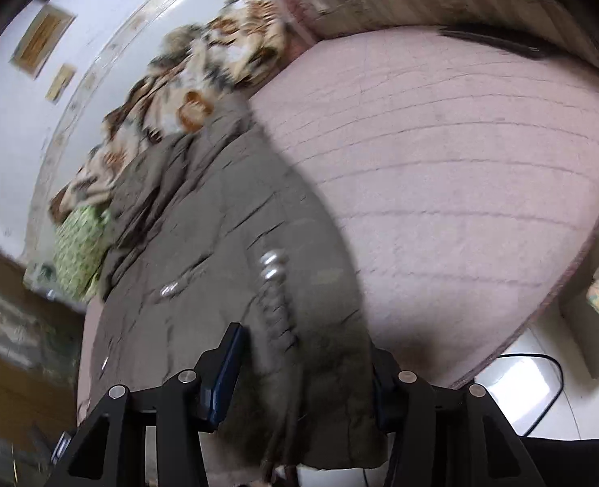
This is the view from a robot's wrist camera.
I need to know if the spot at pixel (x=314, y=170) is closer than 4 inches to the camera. No.
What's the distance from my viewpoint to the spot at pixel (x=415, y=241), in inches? 4.7 inches.
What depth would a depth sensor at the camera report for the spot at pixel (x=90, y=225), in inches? 23.3 inches.
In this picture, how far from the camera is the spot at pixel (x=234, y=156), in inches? 9.4 inches.
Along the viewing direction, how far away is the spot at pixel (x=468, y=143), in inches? 4.6 inches.
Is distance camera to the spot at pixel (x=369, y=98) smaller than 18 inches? Yes.
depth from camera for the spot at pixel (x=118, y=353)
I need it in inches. 9.0 inches.
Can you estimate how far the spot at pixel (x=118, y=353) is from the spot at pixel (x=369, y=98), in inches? 16.1 inches.
